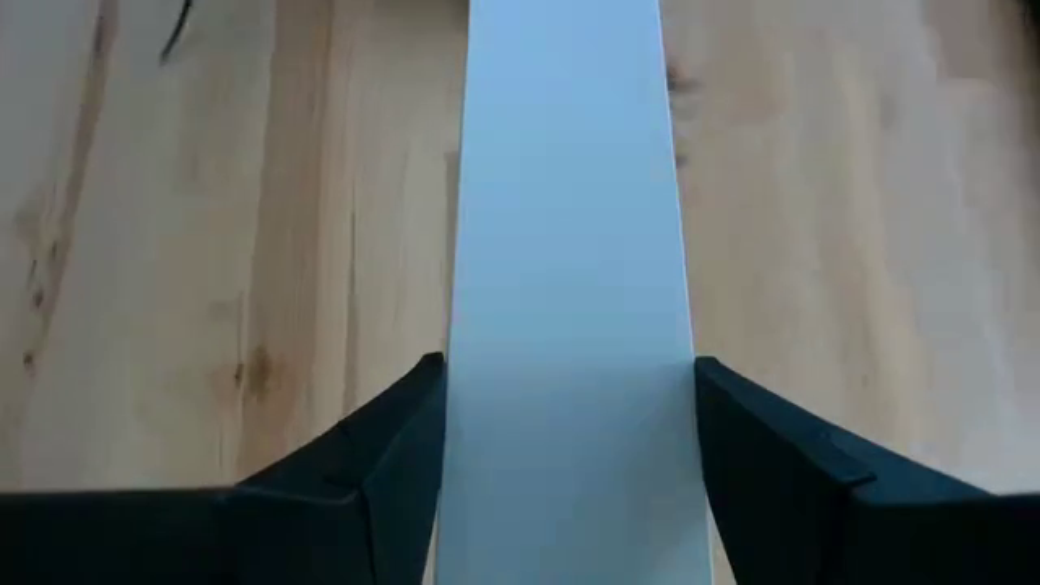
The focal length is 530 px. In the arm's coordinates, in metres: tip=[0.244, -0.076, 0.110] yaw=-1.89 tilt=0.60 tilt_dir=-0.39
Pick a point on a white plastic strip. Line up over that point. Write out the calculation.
White plastic strip: at (572, 496)
Spot straight below the gripper: (570, 384)
Error right in the image ≈ -0.002 m
Error up in the image ≈ -0.020 m
Image right, in the arm's axes = (cos(yaw), sin(yaw)) = (cos(-1.89), sin(-1.89)) = (-0.314, -0.949)
Image up, in the arm's axes = (-sin(yaw), cos(yaw)) = (0.949, -0.314)
Move = error right × image right + error up × image up = -0.002 × (-0.314, -0.949) + (-0.020) × (0.949, -0.314) = (-0.018, 0.008) m
Target = tip + move = (0.244, -0.076) + (-0.018, 0.008) = (0.226, -0.068) m
Length of the move = √((-0.018)² + 0.008²) = 0.01970 m
Lined up to begin with (within 0.02 m)? 0.01970 < 0.02, so yes
